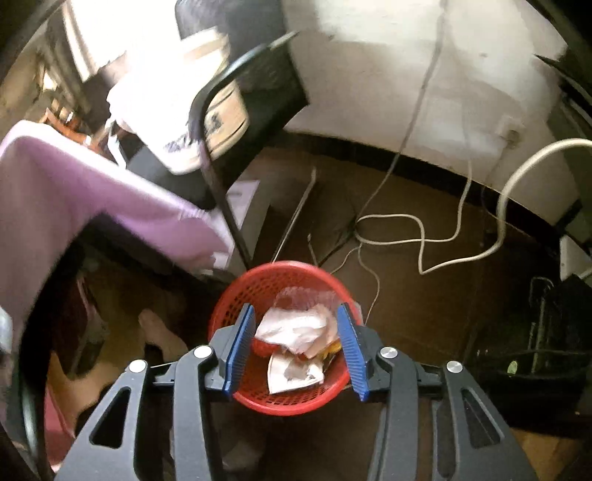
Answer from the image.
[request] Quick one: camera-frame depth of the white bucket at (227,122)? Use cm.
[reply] That's 37.8 cm.
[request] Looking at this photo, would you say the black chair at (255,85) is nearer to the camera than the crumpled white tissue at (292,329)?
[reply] nope
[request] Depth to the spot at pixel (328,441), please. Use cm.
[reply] It's about 50.1 cm away.
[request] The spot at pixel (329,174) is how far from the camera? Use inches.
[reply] Around 35.4 in.
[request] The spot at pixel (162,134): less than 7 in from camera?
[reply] nope
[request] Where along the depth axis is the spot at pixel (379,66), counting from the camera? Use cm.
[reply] Approximately 47.8 cm.
